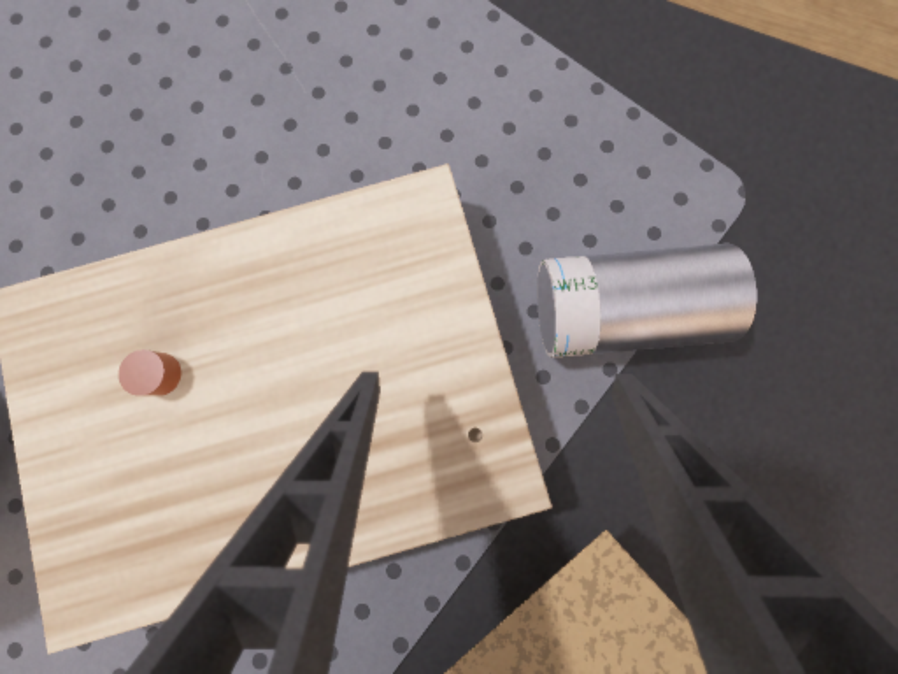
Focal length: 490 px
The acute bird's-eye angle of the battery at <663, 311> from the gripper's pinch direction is 6 degrees.
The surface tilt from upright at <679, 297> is 80 degrees.
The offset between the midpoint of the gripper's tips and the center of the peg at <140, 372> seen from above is 0.103 meters.
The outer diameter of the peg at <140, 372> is 0.013 meters.
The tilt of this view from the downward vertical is 7 degrees.
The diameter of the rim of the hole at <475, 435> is 0.005 meters.
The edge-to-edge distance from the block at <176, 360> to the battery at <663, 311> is 0.016 meters.
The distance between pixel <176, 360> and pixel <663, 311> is 0.151 meters.
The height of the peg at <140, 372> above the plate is 0.009 meters.
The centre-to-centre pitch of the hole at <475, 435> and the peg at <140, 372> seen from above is 0.100 meters.
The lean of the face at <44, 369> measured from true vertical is 90 degrees.
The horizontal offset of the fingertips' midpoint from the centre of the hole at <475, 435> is 0.015 meters.
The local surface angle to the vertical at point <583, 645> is 45 degrees.
